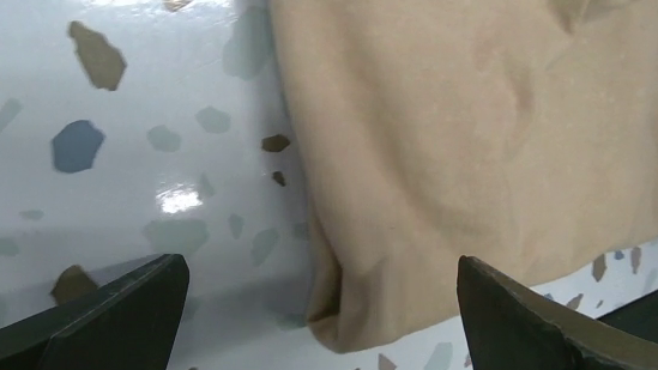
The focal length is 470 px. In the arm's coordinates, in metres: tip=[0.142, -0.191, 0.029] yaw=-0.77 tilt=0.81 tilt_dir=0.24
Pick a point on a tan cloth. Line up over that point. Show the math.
Tan cloth: at (494, 60)
Where the gripper would land: (287, 246)
Offset right in the image ~ 0.089 m
Offset up in the image ~ 0.069 m
Image right, in the arm's axes = (cos(yaw), sin(yaw)) = (cos(-0.77), sin(-0.77)) = (0.718, -0.696)
Image up, in the arm's axes = (-sin(yaw), cos(yaw)) = (0.696, 0.718)
Move = offset right * image right + offset up * image up = 0.089 * (0.718, -0.696) + 0.069 * (0.696, 0.718) = (0.112, -0.012) m
Goal = tip + move = (0.142, -0.191) + (0.112, -0.012) = (0.254, -0.203) m
Distance to move = sqrt(0.112**2 + (-0.012)**2) = 0.113 m
Lined up before the move (within 0.02 m)? 0.113 >= 0.02, so no
